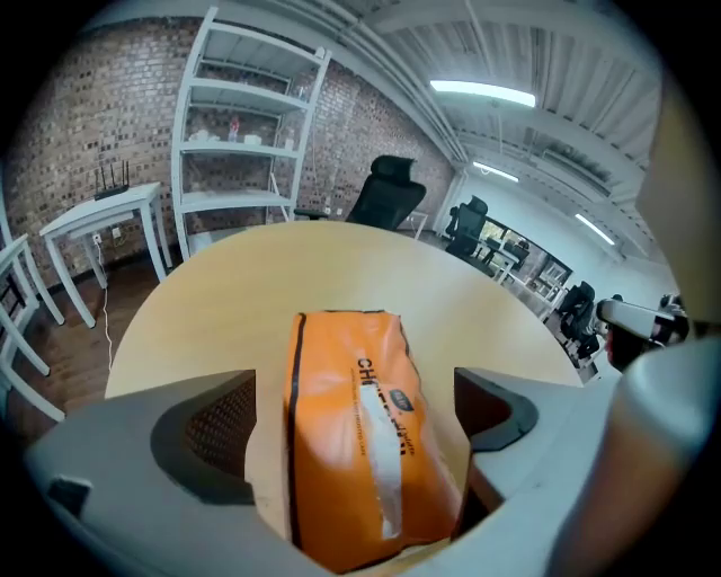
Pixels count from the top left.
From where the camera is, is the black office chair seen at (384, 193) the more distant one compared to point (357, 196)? No
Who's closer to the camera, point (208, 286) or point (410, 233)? It's point (208, 286).
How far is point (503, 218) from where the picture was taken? Looks like 3.96 metres.
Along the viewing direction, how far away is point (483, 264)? Its depth is about 1.77 metres.
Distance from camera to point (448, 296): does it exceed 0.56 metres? No
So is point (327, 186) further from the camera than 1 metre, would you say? Yes
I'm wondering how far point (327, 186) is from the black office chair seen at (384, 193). 1.55 metres
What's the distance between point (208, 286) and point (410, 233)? Roughly 4.49 metres in a straight line.
